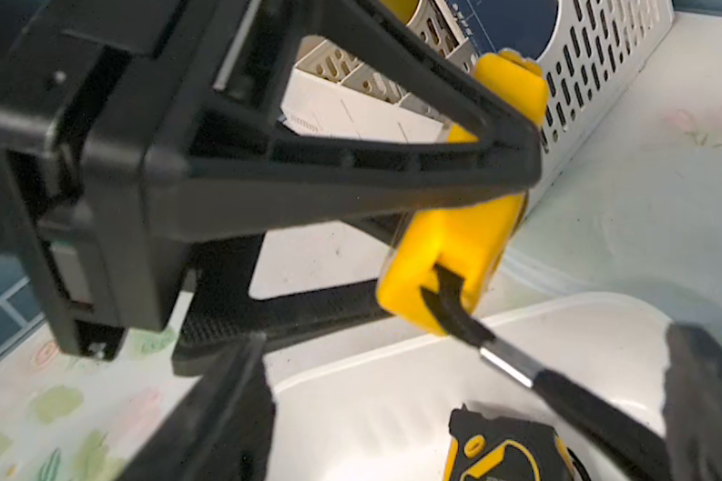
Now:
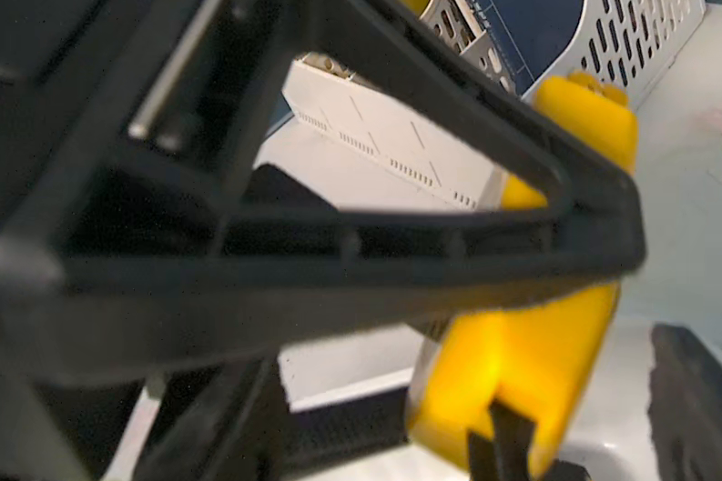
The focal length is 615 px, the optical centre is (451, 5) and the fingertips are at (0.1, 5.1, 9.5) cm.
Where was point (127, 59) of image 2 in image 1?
[207, 42]
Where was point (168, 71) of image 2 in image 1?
[233, 50]
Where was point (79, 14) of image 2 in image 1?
[171, 11]
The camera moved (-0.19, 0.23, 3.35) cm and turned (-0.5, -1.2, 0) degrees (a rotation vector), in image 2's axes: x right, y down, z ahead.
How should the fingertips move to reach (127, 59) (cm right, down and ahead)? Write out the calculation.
In image 1: (207, 42)
Lens distortion: small
With the camera's turn undone = (207, 42) rotated by (0.5, 1.2, 0) degrees = (222, 36)
Disparity in x = 222 - 127 = 95 px
Pixels from centre = 222 - 451 = -229 px
Depth = (focal length * move right - pixels from centre * move ahead) / disparity = (615 * (-0.19) - (-229) * 3.35) / 95 = (-116.85 - (-767.15)) / 95 = 650.3 / 95 = 6.8 cm
Right of the camera = (x - centre x) * depth / focal length = (127 - 451) * 6.8 / 615 = -3.6 cm
Down from the camera = (y - centre y) * depth / focal length = (59 - 5) * 6.8 / 615 = 0.6 cm
Offset = (right, down, depth) - fingertips = (-3.6, 0.6, 6.8) - (0.1, 5.1, 9.5) = (-3.7, -4.5, -2.7) cm
Between the fingers? no
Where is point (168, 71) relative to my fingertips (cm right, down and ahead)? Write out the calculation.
In image 1: (233, 50)
Lens distortion: small
With the camera's turn undone = (233, 50) rotated by (0.5, 1.2, 0) degrees = (248, 44)
Disparity in x = 248 - 168 = 80 px
Pixels from centre = 248 - 451 = -203 px
Depth = (focal length * move right - pixels from centre * move ahead) / disparity = (615 * (-0.19) - (-203) * 3.35) / 80 = (-116.85 - (-680.05)) / 80 = 563.2 / 80 = 7.0 cm
Right of the camera = (x - centre x) * depth / focal length = (168 - 451) * 7.0 / 615 = -3.2 cm
Down from the camera = (y - centre y) * depth / focal length = (71 - 5) * 7.0 / 615 = 0.8 cm
Offset = (right, down, depth) - fingertips = (-3.2, 0.8, 7.0) - (0.1, 5.1, 9.5) = (-3.3, -4.3, -2.5) cm
Between the fingers? no
